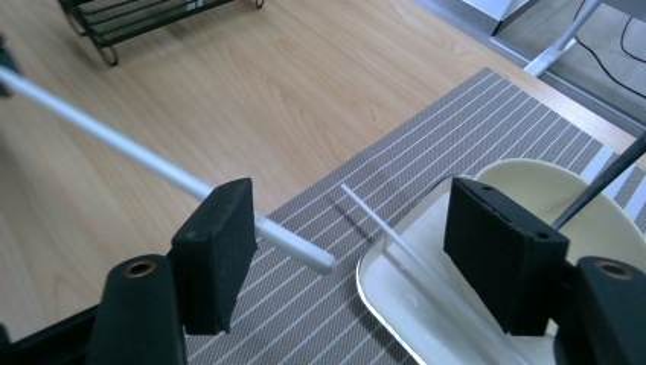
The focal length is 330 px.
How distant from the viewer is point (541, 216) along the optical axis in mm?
249

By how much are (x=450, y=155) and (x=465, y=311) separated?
0.470 feet

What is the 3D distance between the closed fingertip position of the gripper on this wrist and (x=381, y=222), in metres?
0.136

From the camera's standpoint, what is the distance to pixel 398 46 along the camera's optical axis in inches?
15.84

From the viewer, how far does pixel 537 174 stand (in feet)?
0.765

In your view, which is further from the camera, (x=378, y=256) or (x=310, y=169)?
(x=310, y=169)

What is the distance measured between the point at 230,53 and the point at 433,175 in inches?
9.79

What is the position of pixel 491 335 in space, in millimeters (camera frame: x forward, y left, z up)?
(227, -117, -106)

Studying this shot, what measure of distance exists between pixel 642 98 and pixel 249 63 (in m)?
1.780

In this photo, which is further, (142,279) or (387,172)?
(387,172)

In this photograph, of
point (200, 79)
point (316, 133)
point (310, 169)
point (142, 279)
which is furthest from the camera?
point (200, 79)

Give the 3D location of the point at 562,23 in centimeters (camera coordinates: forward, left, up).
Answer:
(168.1, -123.2, 81.2)

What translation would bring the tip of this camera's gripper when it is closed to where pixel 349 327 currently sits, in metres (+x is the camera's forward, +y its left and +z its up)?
(0.110, -0.010, -0.092)

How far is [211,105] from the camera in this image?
0.317 meters

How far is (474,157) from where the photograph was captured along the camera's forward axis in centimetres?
31.7

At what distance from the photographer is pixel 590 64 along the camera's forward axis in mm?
1491

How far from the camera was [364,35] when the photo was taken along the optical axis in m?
0.406

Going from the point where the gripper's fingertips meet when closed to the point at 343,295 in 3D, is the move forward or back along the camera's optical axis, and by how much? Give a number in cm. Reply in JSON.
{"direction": "forward", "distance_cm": 12.1}

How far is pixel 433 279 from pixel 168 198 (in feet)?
0.697

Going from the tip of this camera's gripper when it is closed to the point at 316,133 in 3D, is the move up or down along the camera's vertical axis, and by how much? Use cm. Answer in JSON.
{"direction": "up", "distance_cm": 5.3}

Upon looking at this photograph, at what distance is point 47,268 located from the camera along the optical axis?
223mm

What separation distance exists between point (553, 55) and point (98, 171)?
69.53 inches

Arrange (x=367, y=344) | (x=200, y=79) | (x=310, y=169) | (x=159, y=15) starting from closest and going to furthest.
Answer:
(x=367, y=344) → (x=310, y=169) → (x=200, y=79) → (x=159, y=15)

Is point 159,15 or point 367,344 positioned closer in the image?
point 367,344

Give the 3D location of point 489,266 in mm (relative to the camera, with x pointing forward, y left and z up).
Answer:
(79, -40, -20)

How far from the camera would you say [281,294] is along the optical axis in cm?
23.0

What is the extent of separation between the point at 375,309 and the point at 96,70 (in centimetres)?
34.2
